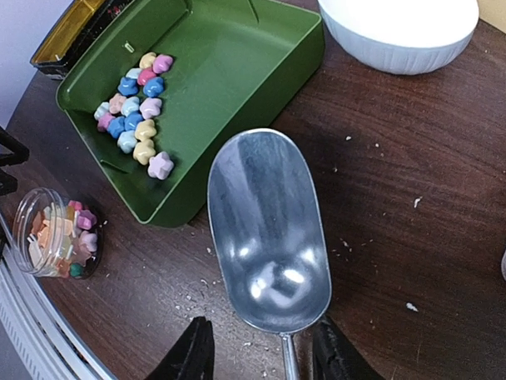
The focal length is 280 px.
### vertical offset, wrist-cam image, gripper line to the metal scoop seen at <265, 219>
up 0.8 cm

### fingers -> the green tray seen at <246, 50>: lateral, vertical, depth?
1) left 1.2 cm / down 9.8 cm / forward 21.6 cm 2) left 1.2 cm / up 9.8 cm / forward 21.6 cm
2

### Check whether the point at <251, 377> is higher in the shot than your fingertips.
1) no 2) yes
1

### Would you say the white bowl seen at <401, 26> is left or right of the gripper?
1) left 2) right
2

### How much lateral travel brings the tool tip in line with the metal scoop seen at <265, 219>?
right 0.2 cm

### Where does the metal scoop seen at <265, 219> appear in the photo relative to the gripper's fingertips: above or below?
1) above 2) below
1

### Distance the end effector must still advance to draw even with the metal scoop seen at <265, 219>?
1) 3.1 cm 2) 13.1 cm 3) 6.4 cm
3

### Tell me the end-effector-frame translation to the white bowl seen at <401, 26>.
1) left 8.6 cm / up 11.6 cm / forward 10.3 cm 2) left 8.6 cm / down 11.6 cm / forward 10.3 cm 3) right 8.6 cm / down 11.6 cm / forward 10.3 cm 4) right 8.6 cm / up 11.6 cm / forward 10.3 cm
4

